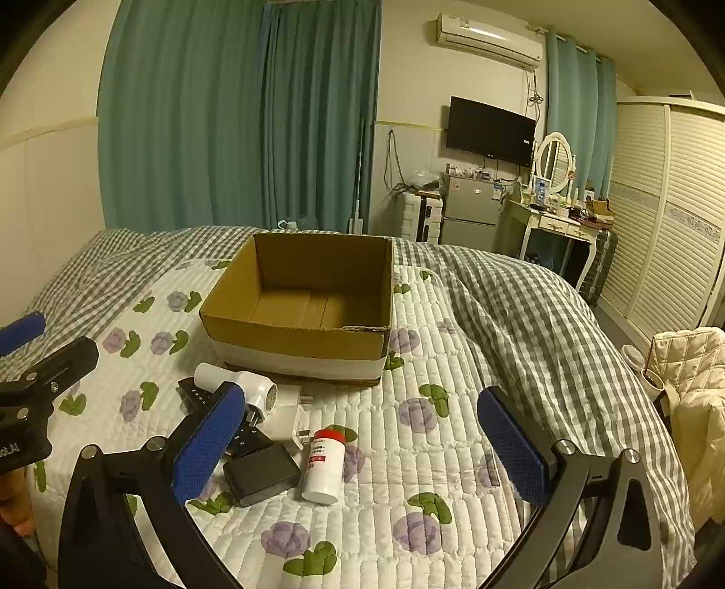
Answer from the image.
Question: 500 cm: is the point at (344, 217) farther than that from the camera? Write 1 for yes and 0 for no.
Answer: 0

Question: Estimate the distance from the camera to the point at (485, 89).
Answer: The range from the camera to the point at (485, 89) is 157.7 cm.

Question: How far off is the point at (311, 422) from whoever took this picture?
Answer: The z-distance from the camera to the point at (311, 422) is 30.6 cm.

Question: Measure the point at (485, 89) to the point at (344, 217), straight line.
Answer: Measured in 3D, the distance from the point at (485, 89) to the point at (344, 217) is 167.5 cm.

Question: Give me the depth of the point at (320, 188).
Answer: Seen from the camera, the point at (320, 188) lies at a depth of 219.9 cm.

Question: Depth to the point at (291, 528), please.
Answer: The camera's distance to the point at (291, 528) comes out to 18.2 cm.

